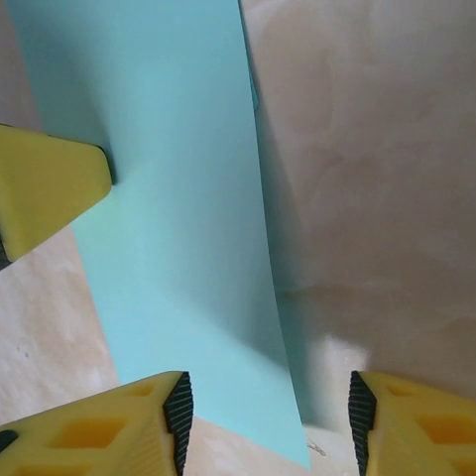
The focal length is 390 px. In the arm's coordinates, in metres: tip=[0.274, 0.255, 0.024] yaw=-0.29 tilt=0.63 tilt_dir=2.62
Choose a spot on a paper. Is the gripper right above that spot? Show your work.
Paper: pixel (144, 79)
Spot straight below the gripper: (302, 360)
Error right in the picture: about -0.052 m
Error up in the picture: about 0.072 m
Picture right, in the arm's axes = (cos(yaw), sin(yaw)) = (cos(-0.29), sin(-0.29)) = (0.958, -0.286)
Picture up, in the arm's axes = (-sin(yaw), cos(yaw)) = (0.286, 0.958)
Move = error right * picture right + error up * picture up = -0.052 * (0.958, -0.286) + 0.072 * (0.286, 0.958) = (-0.029, 0.084) m
Goal = tip + move = (0.274, 0.255) + (-0.029, 0.084) = (0.245, 0.339) m
Length of the move = sqrt((-0.029)^2 + 0.084^2) = 0.089 m
Lined up (within 0.02 m)? 0.089 >= 0.02, so no
